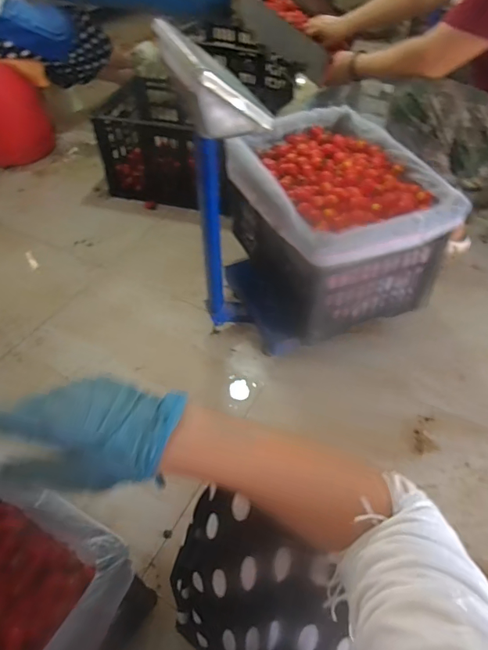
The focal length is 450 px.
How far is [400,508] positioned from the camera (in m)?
0.330

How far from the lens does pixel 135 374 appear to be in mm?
1079

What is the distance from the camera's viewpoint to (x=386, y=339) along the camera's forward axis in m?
1.109

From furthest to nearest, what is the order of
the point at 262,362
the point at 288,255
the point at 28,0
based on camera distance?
the point at 28,0, the point at 262,362, the point at 288,255

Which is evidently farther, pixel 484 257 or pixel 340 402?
pixel 484 257

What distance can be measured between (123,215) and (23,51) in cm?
69.1

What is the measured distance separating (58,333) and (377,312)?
79.9 centimetres

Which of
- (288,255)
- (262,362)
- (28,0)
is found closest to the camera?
(288,255)

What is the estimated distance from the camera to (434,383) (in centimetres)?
101.2

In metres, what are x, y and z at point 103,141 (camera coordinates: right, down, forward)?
(-0.462, -0.607, 1.468)

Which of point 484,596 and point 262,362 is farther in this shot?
point 262,362

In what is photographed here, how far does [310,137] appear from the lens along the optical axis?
111.8 cm

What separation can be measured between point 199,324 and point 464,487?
2.255ft

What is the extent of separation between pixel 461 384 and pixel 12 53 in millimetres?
1756

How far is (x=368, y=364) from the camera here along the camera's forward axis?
1.065 metres

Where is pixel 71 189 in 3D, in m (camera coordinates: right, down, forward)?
(-0.613, -0.483, 1.585)

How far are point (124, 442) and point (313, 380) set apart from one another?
79.2cm

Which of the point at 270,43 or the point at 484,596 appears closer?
the point at 484,596

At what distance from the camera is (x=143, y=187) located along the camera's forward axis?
1.515 m

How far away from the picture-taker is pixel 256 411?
0.987m

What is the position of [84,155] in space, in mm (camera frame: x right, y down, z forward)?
(-636, -674, 1773)

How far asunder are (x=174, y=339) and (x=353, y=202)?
1.747 ft

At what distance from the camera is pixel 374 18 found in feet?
4.276
